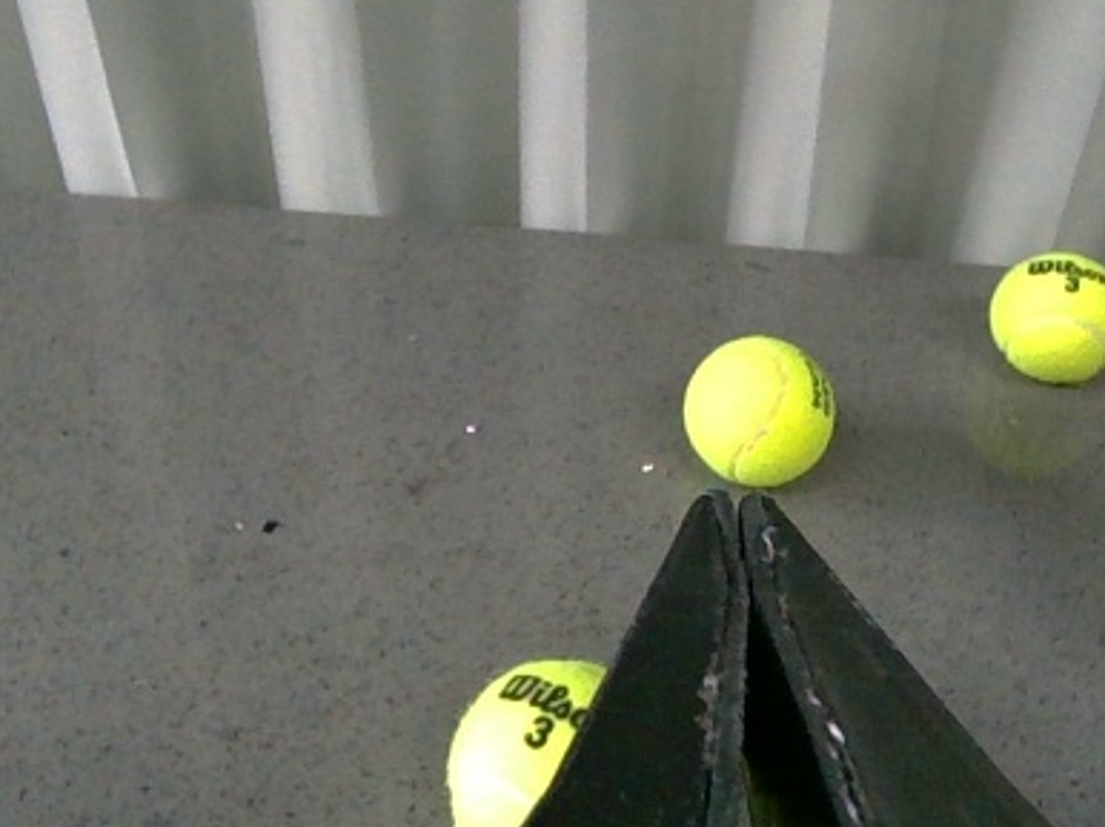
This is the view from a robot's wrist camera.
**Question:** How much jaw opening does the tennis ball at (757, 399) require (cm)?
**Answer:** ~6.6 centimetres.

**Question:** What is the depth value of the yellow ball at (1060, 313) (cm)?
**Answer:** ~57.8 centimetres.

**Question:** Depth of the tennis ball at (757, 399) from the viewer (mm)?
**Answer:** ~493 millimetres.

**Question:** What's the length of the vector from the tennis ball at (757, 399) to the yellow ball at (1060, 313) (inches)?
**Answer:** ~7.4 inches.

